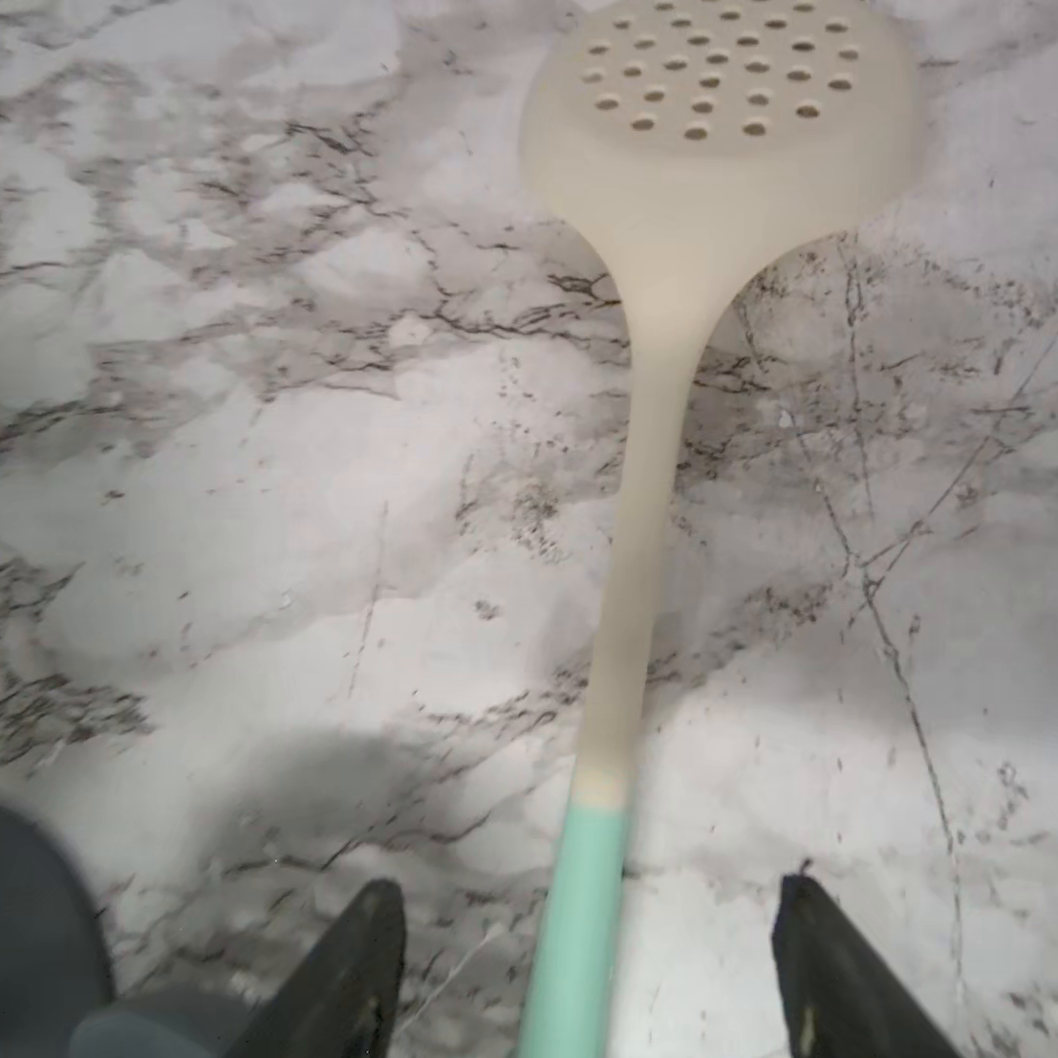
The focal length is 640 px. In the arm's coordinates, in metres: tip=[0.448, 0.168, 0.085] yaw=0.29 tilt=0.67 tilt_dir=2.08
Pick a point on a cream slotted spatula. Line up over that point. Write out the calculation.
Cream slotted spatula: pixel (720, 133)
Going straight down, the gripper lands at: (643, 824)
Offset right in the picture ≈ 0.023 m
Offset up in the picture ≈ 0.152 m
Picture right, in the arm's axes = (cos(yaw), sin(yaw)) = (cos(0.29), sin(0.29)) = (0.958, 0.286)
Picture up, in the arm's axes = (-sin(yaw), cos(yaw)) = (-0.286, 0.958)
Move = offset right × picture right + offset up × picture up = 0.023 × (0.958, 0.286) + 0.152 × (-0.286, 0.958) = (-0.021, 0.152) m
Target = tip + move = (0.448, 0.168) + (-0.021, 0.152) = (0.427, 0.320) m
Distance to move = √((-0.021)² + 0.152²) = 0.153 m
Lined up already (within 0.02 m)? 0.153 ≥ 0.02, so no
